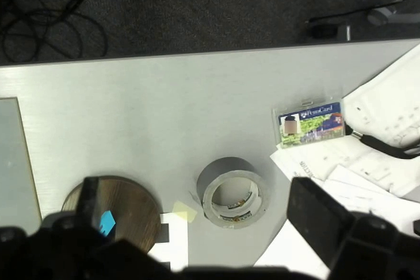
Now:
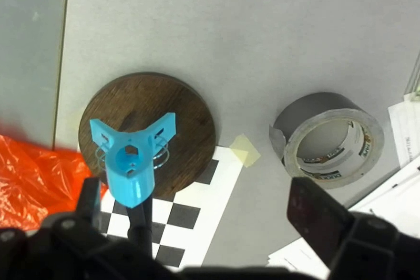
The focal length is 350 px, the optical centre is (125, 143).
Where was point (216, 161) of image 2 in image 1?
[166, 224]
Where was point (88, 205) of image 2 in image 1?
on the gripper
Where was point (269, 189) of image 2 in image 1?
[214, 233]
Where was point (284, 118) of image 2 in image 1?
[199, 183]
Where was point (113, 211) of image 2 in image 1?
out of view
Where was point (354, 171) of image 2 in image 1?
[258, 209]
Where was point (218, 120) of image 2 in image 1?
[156, 195]
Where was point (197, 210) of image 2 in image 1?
[168, 263]
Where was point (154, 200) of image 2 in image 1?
hidden
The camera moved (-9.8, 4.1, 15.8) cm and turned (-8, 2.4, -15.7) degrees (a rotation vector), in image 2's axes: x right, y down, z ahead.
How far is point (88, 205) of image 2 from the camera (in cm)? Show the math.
In image 1: it moves with the camera, so can't triangulate
Depth by eye ≈ 13.0 cm
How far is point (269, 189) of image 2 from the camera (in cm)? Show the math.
In image 1: (214, 233)
Lens distortion: small
Without the rotation = (214, 233) rotated by (8, -2.4, 15.7) degrees = (176, 200)
Parallax in x = 176 - 269 = -93 px
Pixels from centre = 176 - 125 = 51 px
Depth = (focal length × move right - pixels from centre × move ahead) / parallax = (350 × (-9.8) - 51 × 15.8) / (-93) = (-3430 - 805.8) / (-93) = -4235.8 / (-93) = 45.5 cm
